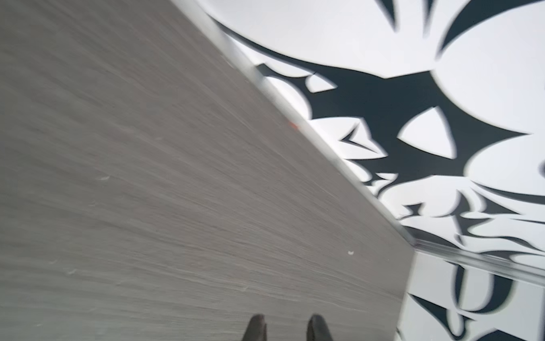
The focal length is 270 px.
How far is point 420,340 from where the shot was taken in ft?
2.529

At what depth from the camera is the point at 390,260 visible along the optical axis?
2.199 ft

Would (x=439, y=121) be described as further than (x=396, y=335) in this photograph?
No

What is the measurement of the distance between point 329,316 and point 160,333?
1.069ft

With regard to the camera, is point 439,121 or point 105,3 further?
point 439,121

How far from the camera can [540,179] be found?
34.4cm

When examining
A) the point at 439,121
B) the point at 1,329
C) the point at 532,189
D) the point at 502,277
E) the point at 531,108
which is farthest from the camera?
the point at 502,277

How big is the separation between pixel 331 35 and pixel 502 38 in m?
0.145

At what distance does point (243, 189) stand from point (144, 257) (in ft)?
0.422

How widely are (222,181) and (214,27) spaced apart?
16.0 centimetres

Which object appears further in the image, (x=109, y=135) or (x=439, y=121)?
(x=439, y=121)

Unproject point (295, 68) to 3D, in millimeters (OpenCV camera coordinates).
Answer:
(29, -117, 334)

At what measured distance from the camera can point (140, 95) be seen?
0.252 metres

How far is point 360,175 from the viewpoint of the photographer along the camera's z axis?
53.0 centimetres

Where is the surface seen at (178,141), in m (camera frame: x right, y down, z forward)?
(-0.094, -0.027, 0.278)

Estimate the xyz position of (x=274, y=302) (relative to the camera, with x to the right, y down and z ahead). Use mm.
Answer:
(5, 179, 388)

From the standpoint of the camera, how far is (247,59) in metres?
0.341

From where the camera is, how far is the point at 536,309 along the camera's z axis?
643 millimetres

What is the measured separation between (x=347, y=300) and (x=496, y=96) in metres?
0.426

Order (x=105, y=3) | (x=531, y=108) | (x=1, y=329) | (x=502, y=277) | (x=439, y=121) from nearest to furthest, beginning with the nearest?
(x=1, y=329)
(x=105, y=3)
(x=531, y=108)
(x=439, y=121)
(x=502, y=277)

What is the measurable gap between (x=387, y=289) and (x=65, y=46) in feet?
2.460

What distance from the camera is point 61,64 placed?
0.701 feet

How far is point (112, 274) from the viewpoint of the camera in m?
0.243
